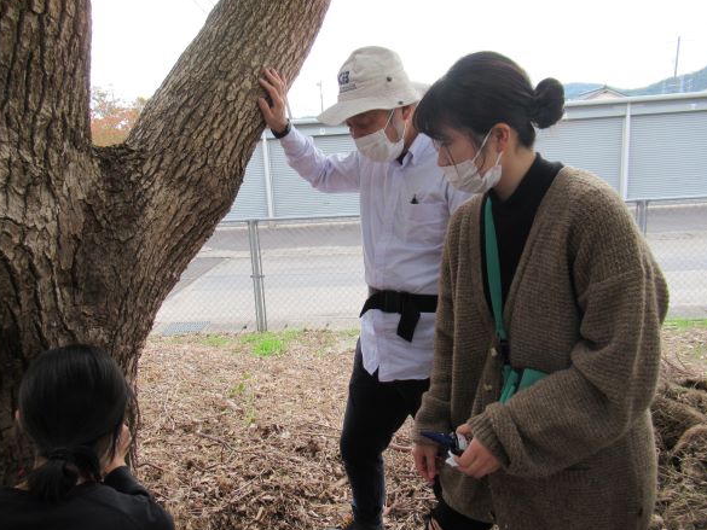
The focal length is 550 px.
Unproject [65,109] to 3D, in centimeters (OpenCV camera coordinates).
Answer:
(-83, -45, 158)

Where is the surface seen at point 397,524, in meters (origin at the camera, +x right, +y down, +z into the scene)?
(0.21, 1.28, 2.71)

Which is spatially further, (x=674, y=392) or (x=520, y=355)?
(x=674, y=392)

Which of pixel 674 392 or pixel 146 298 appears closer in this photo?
pixel 146 298

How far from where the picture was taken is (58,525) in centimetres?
116

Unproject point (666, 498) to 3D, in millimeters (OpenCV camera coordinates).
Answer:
(1413, 1053, 2486)

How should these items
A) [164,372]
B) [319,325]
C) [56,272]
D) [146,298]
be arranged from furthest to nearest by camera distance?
1. [319,325]
2. [164,372]
3. [146,298]
4. [56,272]

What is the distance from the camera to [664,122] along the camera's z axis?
17324 millimetres

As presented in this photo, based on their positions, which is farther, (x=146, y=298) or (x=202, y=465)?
(x=202, y=465)

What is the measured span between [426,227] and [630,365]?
97 centimetres

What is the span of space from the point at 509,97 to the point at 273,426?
280 centimetres

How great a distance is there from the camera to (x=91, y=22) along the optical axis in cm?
165

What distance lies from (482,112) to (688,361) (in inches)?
166

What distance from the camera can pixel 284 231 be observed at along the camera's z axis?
9113 mm

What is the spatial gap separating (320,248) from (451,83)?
8117mm

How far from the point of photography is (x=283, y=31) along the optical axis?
7.00 ft

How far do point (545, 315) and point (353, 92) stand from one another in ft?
3.64

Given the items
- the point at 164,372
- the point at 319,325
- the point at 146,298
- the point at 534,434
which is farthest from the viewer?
the point at 319,325

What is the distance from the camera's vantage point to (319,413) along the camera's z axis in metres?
3.91

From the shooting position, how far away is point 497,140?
140cm

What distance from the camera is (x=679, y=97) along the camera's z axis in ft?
56.6

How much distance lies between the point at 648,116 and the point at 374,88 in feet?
59.9

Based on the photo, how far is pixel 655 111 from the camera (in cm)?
1713
